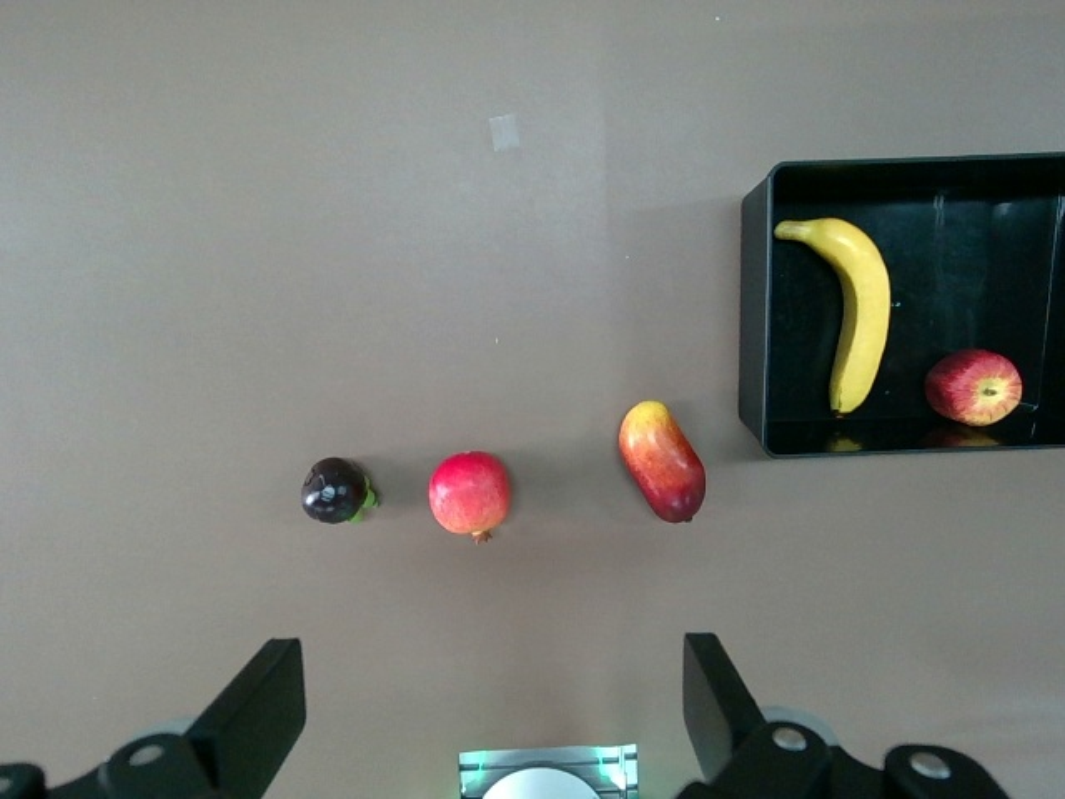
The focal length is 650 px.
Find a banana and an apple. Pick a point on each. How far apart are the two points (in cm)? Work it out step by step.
Banana: at (841, 242), depth: about 57.6 cm
Apple: at (974, 387), depth: about 57.2 cm
Difference across the image: about 17.6 cm
Depth difference = 57.6 - 57.2 = 0.4 cm
Total distance = sqrt(difference across the image^2 + depth difference^2) = sqrt(17.6^2 + 0.4^2) = 17.6 cm
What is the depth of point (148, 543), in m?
0.660
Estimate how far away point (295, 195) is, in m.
0.598
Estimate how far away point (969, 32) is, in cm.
57.6
